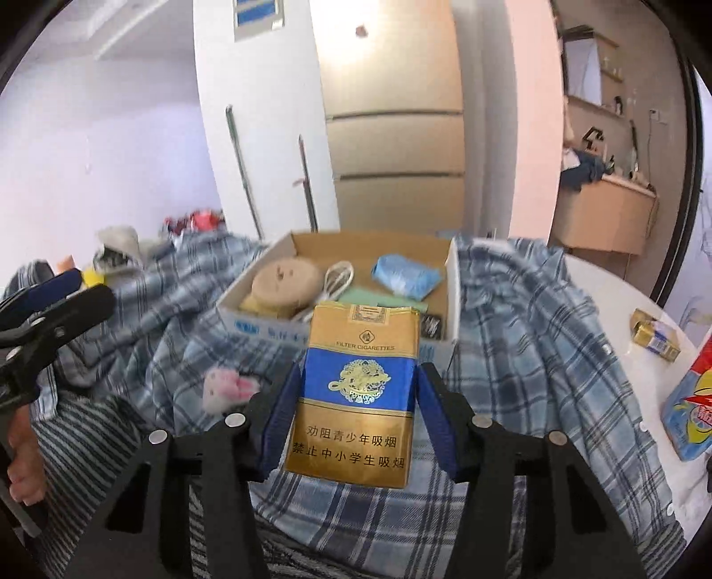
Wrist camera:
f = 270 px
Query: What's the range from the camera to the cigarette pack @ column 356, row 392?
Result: 112 millimetres
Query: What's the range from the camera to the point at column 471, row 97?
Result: 1105 millimetres
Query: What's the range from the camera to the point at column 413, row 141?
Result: 881 millimetres
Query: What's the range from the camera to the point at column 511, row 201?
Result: 1028 millimetres
